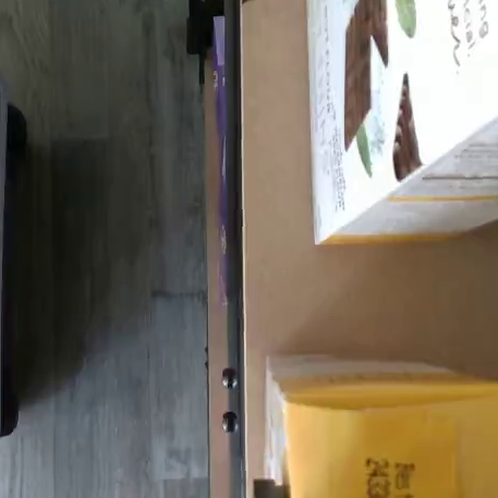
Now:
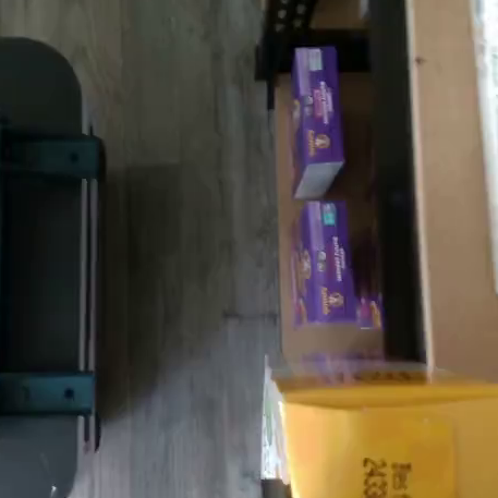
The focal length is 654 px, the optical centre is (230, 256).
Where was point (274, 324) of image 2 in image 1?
[203, 303]
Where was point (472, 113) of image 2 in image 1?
[298, 56]
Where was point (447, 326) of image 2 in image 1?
[263, 278]
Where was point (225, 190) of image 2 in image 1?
[155, 166]
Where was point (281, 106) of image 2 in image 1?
[209, 78]
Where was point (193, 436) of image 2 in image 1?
[119, 416]
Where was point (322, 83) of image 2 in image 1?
hidden
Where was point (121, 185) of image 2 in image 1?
[47, 160]
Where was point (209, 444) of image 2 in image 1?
[135, 424]
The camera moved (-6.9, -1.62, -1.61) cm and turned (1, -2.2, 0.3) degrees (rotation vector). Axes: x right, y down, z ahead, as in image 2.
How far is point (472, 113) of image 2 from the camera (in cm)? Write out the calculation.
Same point in image 1: (298, 56)
Lens distortion: small
Corrected for the turn = (298, 56) rotated by (-1, 2.2, -0.3) degrees = (322, 67)
Shift in x = 322 - 472 = -150 px
Pixels from centre = 322 - 230 = 92 px
Depth = (focal length * move right - pixels from centre * move ahead) / shift = (654 * (-6.9) - 92 * (-1.61)) / (-150) = (-4512.6 - (-148.12)) / (-150) = -4364.48 / (-150) = 29.1 cm
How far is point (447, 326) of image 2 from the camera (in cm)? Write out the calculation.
Same point in image 1: (263, 278)
Lens distortion: small
Corrected for the turn = (263, 278) rotated by (-1, 2.2, -0.3) degrees = (288, 289)
Shift in x = 288 - 447 = -159 px
Pixels from centre = 288 - 230 = 58 px
Depth = (focal length * move right - pixels from centre * move ahead) / shift = (654 * (-6.9) - 58 * (-1.61)) / (-159) = (-4512.6 - (-93.38)) / (-159) = -4419.22 / (-159) = 27.8 cm
